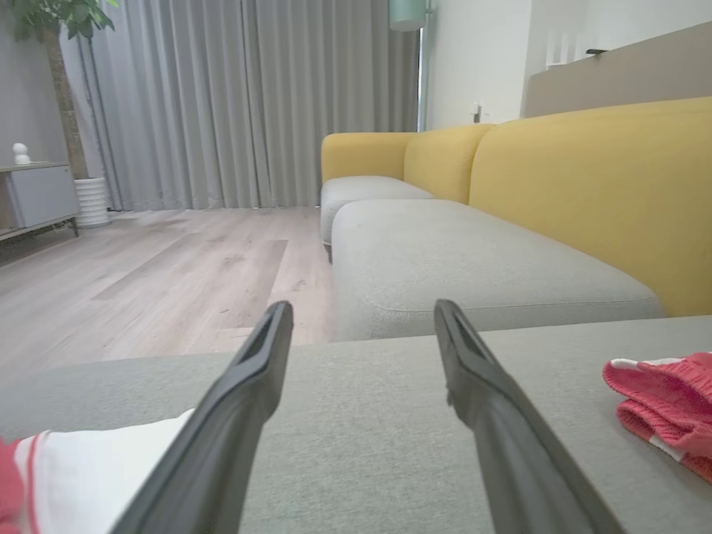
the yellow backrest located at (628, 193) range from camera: 0.8 m
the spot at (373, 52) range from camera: 3.3 m
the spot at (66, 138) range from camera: 2.7 m
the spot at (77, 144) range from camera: 2.7 m
